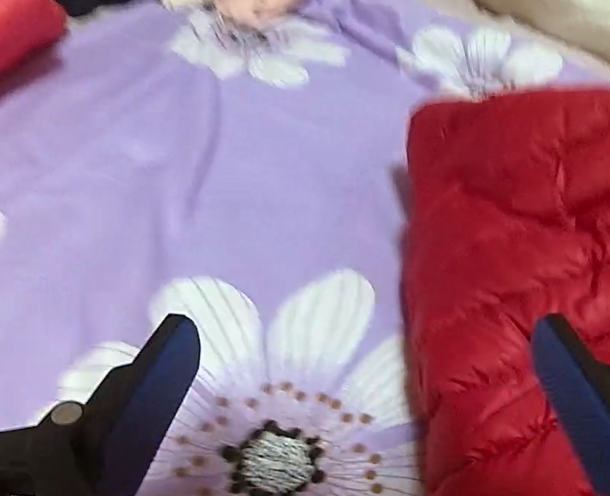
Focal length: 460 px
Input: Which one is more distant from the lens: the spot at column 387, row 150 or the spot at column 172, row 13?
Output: spot at column 172, row 13
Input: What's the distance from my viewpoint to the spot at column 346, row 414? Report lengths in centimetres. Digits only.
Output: 22.7
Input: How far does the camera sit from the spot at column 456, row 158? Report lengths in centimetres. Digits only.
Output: 25.4
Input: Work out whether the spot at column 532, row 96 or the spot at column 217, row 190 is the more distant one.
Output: spot at column 217, row 190
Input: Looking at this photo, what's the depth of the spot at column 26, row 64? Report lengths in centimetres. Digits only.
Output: 40.2
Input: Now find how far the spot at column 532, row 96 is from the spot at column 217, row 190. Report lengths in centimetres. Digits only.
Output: 22.1
